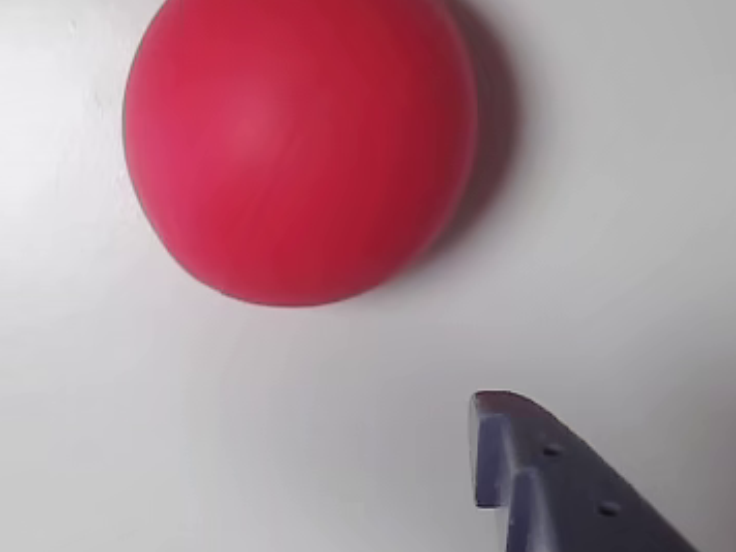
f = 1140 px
est. distance the surface at column 286, row 145 to the surface at column 629, row 464 - 0.10 metres
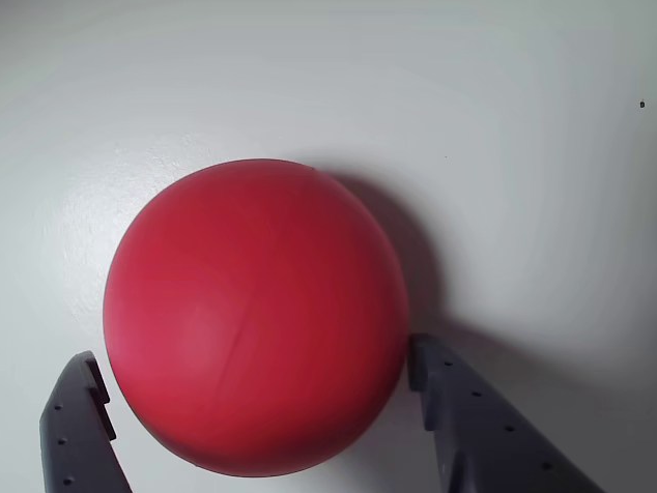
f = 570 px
est. distance the surface at column 16, row 153 to the surface at column 200, row 121 - 0.06 metres
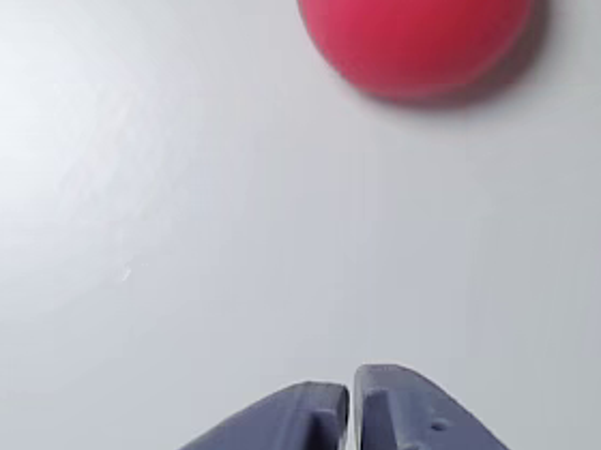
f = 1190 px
est. distance the surface at column 262, row 382 to the surface at column 250, row 7 - 0.10 metres
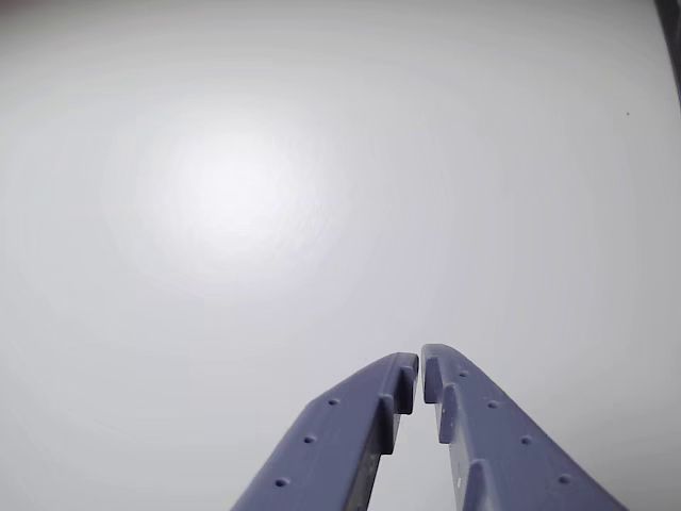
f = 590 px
est. distance the surface at column 46, row 316 to the surface at column 263, row 251 - 0.14 metres
